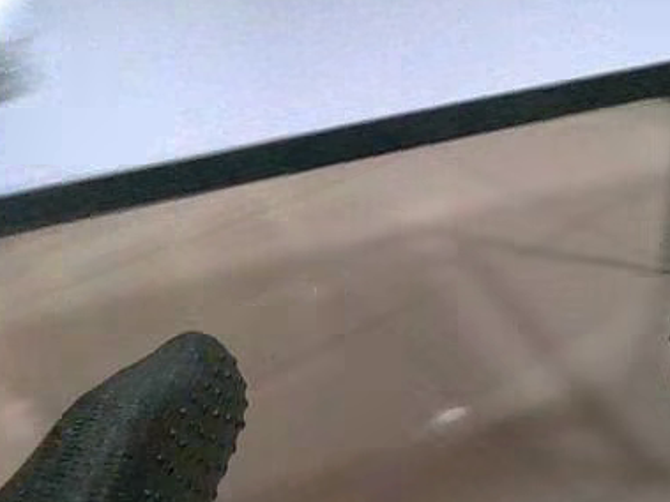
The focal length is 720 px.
In camera coordinates, point (502, 119) has a depth of 35.6 centimeters.
In camera coordinates, point (87, 188) has a depth of 33.6 centimeters.
In camera coordinates, point (230, 140) has a depth of 34.6 centimeters.
In camera coordinates, point (515, 115) has a depth of 35.6 centimeters.
In camera coordinates, point (140, 200) has a depth of 34.3 centimeters.
In camera coordinates, point (9, 85) has a depth of 43.6 centimeters.
Seen from the camera, point (594, 66) lies at a depth of 35.8 centimeters.
The actual distance between point (87, 188) and point (140, 200) is close to 2.3 centimeters.
